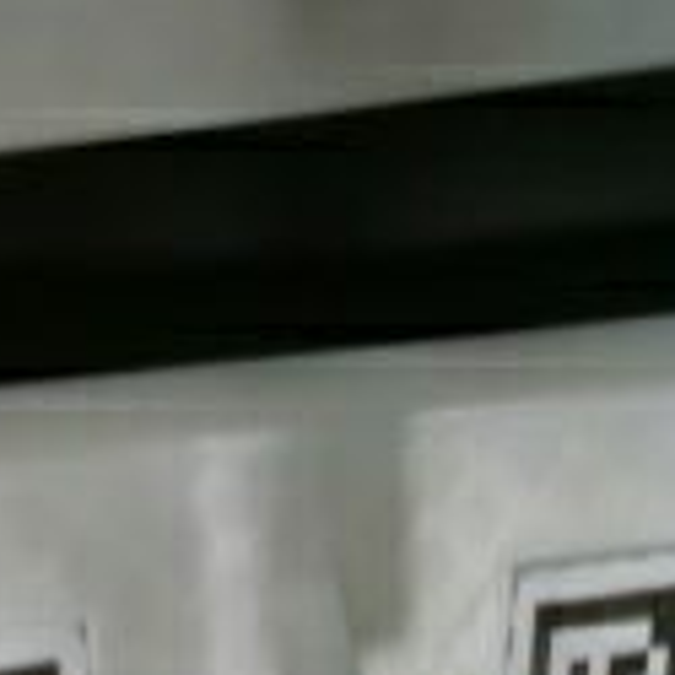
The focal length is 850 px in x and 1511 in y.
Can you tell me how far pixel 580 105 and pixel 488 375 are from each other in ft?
0.070

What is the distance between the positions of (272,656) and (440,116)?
40 mm

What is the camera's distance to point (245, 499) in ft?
0.302

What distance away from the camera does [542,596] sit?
0.102 metres

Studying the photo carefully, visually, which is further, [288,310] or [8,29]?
[288,310]

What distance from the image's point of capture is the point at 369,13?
84mm

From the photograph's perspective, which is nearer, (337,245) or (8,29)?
(8,29)

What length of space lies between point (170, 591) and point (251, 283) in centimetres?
2.2

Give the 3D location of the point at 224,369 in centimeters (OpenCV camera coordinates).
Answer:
(-1.3, 0.2, 9.9)

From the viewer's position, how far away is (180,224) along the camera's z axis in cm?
9.6

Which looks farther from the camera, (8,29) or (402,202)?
(402,202)

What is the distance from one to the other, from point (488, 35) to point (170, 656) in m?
0.050

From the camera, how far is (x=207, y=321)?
0.099m

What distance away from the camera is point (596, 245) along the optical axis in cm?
10.8

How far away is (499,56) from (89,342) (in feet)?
0.159

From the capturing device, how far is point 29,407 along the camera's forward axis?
9.2cm

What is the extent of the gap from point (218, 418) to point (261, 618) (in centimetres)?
1.4

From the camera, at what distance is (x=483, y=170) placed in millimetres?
103

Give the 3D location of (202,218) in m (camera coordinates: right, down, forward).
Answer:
(-0.015, -0.008, 0.097)

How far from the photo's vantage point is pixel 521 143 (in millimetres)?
103

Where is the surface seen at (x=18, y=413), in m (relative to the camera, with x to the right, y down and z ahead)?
(-0.035, 0.005, 0.091)
